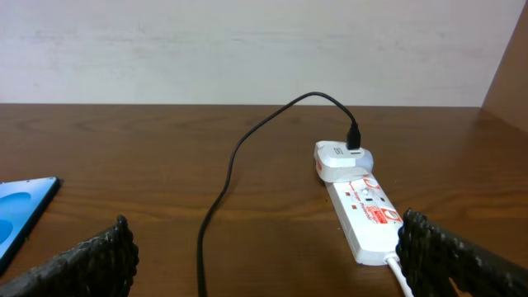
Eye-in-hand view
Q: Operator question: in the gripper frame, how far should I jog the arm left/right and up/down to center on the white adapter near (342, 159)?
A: 9.9 centimetres right, then 8.0 centimetres down
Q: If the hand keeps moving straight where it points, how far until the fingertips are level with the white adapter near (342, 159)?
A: 22.4 centimetres
